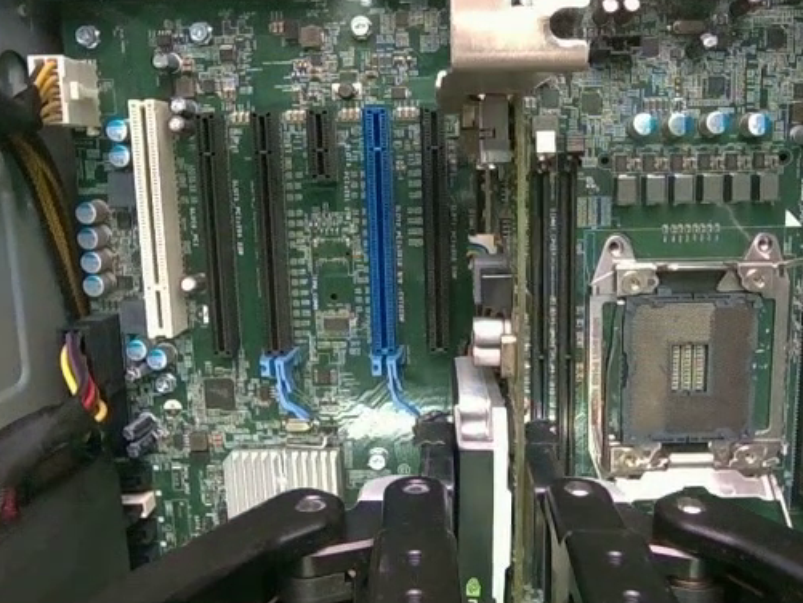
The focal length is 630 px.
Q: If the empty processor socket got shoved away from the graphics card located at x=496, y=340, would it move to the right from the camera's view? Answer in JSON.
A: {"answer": "yes"}
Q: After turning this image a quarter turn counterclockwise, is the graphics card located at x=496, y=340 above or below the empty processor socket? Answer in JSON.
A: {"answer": "below"}
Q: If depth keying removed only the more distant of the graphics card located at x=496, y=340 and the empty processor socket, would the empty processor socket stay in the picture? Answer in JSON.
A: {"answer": "no"}
